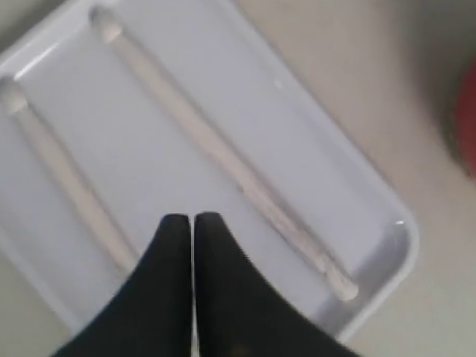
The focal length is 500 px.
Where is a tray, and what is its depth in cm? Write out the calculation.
Pixel: (146, 152)
Edges: (42, 297), (298, 81)
Size in the image = sqrt((298 - 42)**2 + (297 - 81)**2) = 335 px
Physical size ~ 20.5 cm
Depth = focal length * physical size / size in the image = 500 * 20.5 / 335 = 30.6 cm
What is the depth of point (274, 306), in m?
0.077
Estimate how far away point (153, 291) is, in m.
0.083
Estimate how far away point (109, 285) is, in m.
0.302
